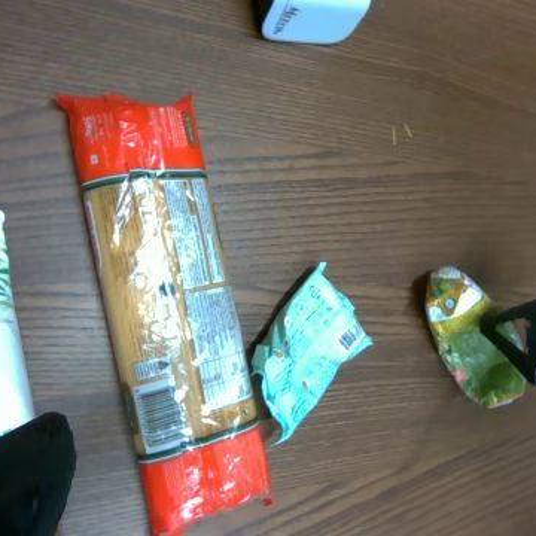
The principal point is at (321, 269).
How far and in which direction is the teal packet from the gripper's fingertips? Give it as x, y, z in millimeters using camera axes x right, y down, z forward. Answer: [-2, 19, 280]
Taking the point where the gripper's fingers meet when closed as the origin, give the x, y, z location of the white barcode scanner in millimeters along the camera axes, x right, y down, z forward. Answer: [-16, -239, 303]
